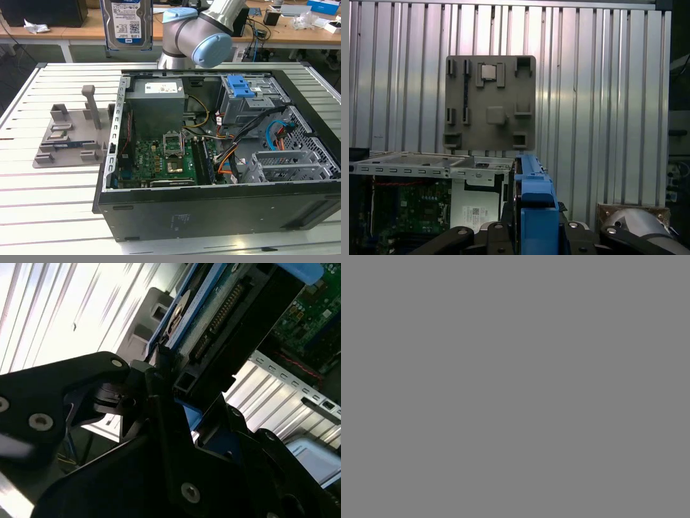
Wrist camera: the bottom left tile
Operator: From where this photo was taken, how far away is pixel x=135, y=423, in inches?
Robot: Approximately 4.1 in.
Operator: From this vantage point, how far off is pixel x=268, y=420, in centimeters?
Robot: Approximately 61.2 cm.
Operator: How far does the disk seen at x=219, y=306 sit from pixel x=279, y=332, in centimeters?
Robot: Approximately 40.3 cm.
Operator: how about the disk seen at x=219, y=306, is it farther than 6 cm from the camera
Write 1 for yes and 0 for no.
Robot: 1
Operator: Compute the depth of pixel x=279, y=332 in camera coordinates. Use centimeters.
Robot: Approximately 46.9 cm.
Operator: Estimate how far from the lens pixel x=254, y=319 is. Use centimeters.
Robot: Approximately 11.1 cm.
